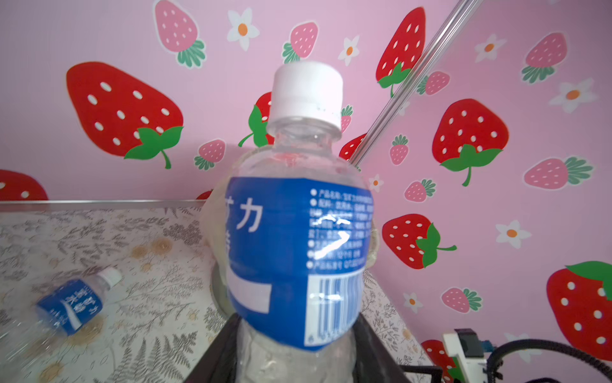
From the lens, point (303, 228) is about 0.06 m away.
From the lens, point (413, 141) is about 0.71 m away.
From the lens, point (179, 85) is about 0.42 m away.
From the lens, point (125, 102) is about 0.40 m away.
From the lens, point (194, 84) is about 0.43 m away.
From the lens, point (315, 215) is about 0.06 m away.
